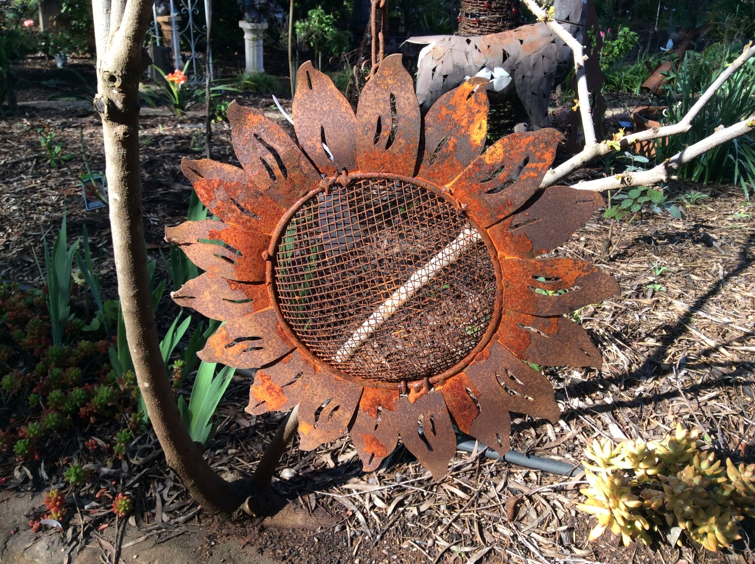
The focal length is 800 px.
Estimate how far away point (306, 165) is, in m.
1.240
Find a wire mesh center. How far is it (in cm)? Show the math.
Position in the image: (378, 270)
Edge pixels: (283, 234), (485, 327)
Span in pixels = √((485 − 283)² + (327 − 234)²) = 222 px
Real span ≈ 36.2 cm
Depth = focal length × real span ÷ span in pixels = 800 × 36.2 ÷ 222 = 130.5 cm
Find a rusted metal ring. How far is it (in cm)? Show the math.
Position in the image: (336, 369)
Edge pixels: (275, 228), (492, 335)
Span in pixels = √((492 − 275)² + (335 − 228)²) = 242 px
Real span ≈ 38.3 cm
Depth = focal length × real span ÷ span in pixels = 800 × 38.3 ÷ 242 = 126.6 cm
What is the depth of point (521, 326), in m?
1.263
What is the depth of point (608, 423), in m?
1.859
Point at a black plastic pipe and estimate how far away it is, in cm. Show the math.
Position in the image: (524, 459)
Edge pixels: (456, 443), (583, 470)
Span in pixels = √((583 − 456)² + (470 − 443)²) = 130 px
Real span ≈ 28.6 cm
Depth = focal length × real span ÷ span in pixels = 800 × 28.6 ÷ 130 = 176.0 cm
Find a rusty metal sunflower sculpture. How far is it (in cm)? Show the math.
Position in the image: (389, 266)
Edge pixels: (184, 170), (598, 363)
Span in pixels = √((598 − 184)² + (363 − 170)²) = 457 px
Real span ≈ 73.1 cm
Depth = focal length × real span ÷ span in pixels = 800 × 73.1 ÷ 457 = 128.0 cm
